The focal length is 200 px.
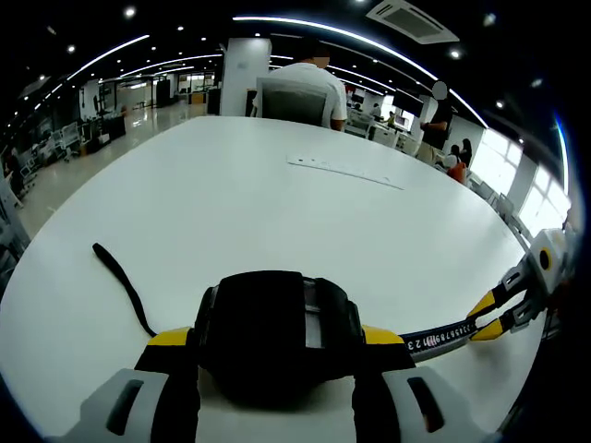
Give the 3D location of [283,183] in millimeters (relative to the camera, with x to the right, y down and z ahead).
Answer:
(-7, -79, 308)

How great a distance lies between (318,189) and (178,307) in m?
0.26

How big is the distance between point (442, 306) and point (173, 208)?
0.36 metres

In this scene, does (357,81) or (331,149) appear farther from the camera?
(357,81)

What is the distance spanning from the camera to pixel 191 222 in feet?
0.70

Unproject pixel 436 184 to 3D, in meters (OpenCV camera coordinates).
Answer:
(0.492, -0.159, 0.493)

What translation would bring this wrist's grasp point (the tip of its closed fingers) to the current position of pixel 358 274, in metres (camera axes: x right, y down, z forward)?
(0.071, -0.015, 0.075)

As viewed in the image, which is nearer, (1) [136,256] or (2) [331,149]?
(1) [136,256]

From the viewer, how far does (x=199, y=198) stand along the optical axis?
9.86 inches

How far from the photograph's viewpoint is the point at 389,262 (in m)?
0.21

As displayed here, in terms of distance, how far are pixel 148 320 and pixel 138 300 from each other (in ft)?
0.08

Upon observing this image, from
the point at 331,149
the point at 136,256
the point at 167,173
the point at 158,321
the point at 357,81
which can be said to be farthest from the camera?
the point at 357,81

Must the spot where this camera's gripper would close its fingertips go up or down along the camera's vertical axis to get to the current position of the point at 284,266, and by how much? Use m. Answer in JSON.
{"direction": "up", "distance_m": 0.026}

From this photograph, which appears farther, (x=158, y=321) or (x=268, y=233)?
(x=268, y=233)

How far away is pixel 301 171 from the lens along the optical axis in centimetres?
35.3

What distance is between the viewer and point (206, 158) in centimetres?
35.6

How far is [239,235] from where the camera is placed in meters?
0.21

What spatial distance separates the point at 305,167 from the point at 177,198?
241mm

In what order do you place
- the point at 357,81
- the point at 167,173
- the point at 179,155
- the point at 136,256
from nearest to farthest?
the point at 136,256 < the point at 167,173 < the point at 179,155 < the point at 357,81

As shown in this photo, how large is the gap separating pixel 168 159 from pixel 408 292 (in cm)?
48.0

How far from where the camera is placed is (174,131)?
0.52 metres

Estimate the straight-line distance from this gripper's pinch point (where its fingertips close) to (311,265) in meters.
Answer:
0.08

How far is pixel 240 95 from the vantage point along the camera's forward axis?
366.2 centimetres

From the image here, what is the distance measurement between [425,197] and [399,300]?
341mm

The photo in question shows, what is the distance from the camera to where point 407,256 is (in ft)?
0.72

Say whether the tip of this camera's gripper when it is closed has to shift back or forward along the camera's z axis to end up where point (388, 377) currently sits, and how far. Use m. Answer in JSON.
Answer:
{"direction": "back", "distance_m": 0.066}

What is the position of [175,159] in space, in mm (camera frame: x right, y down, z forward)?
(-236, -155, 346)
